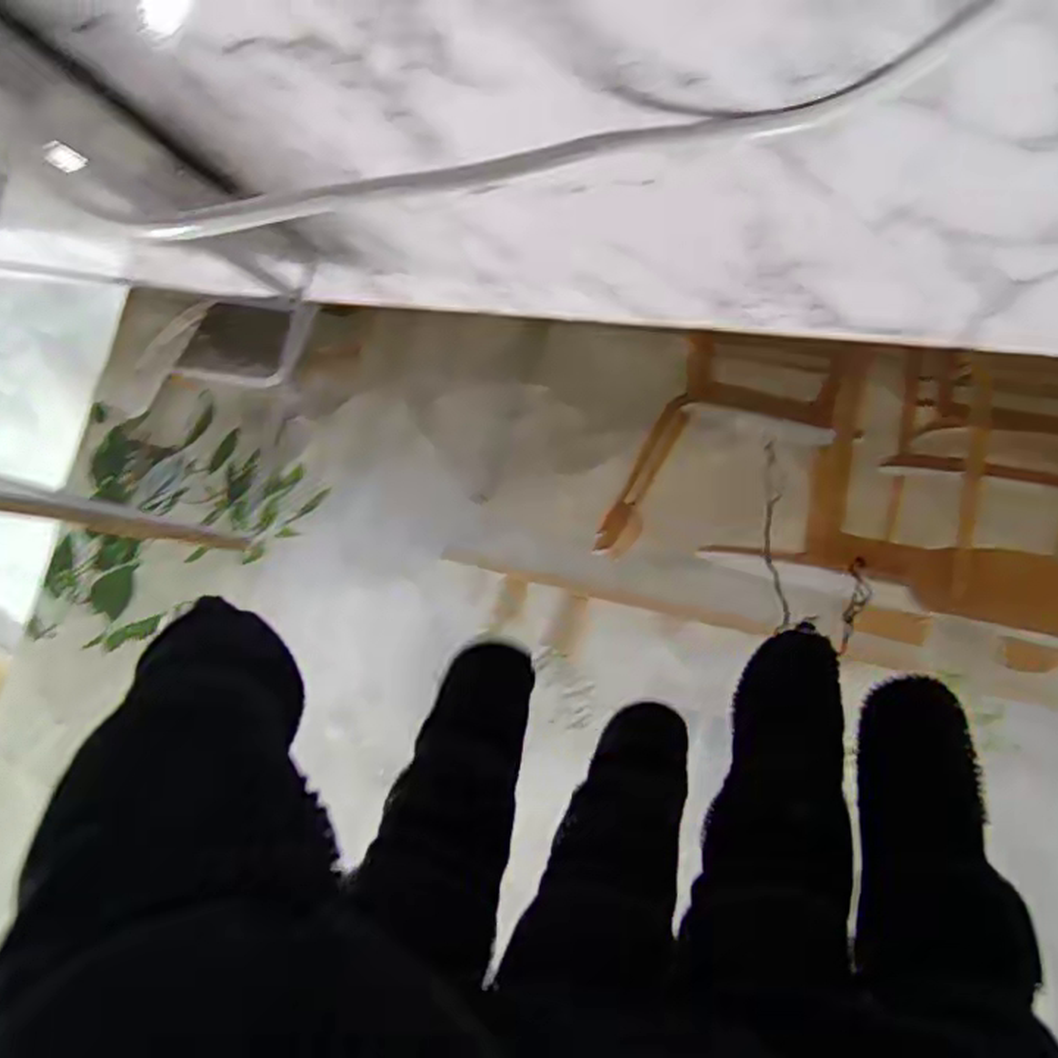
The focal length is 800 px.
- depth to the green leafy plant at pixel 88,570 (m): 0.925
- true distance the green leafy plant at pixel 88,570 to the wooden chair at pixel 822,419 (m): 0.813
